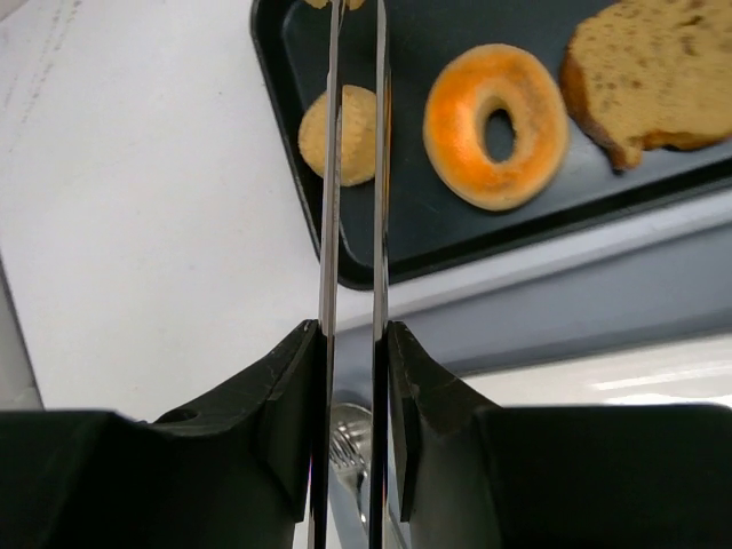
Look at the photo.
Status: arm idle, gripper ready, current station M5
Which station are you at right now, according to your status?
Station M5

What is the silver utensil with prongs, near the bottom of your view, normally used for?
It is used for picking up and eating food.

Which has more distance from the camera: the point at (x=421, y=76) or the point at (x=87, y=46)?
The point at (x=87, y=46).

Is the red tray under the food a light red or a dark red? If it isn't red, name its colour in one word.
Black

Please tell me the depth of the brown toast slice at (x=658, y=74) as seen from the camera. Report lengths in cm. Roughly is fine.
24 cm.

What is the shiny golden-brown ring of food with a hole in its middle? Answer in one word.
Bagel

